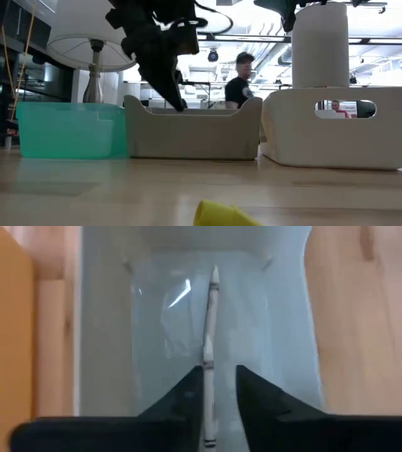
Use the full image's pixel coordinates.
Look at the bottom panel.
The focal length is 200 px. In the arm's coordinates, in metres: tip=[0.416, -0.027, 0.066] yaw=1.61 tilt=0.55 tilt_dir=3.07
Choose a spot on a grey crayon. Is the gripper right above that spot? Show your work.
Grey crayon: pixel (210, 333)
Spot straight below the gripper: (209, 378)
Gap right in the image ≈ 0.001 m
Gap up in the image ≈ 0.039 m
Image right, in the arm's axes = (cos(yaw), sin(yaw)) = (cos(1.61), sin(1.61)) = (-0.039, 0.999)
Image up, in the arm's axes = (-sin(yaw), cos(yaw)) = (-0.999, -0.039)
Move = gap right × image right + gap up × image up = 0.001 × (-0.039, 0.999) + 0.039 × (-0.999, -0.039) = (-0.039, -0.001) m
Target = tip + move = (0.416, -0.027) + (-0.039, -0.001) = (0.377, -0.028) m
Distance to move = √((-0.039)² + (-0.001)²) = 0.039 m
Lined up (within 0.02 m)? 0.039 ≥ 0.02, so no
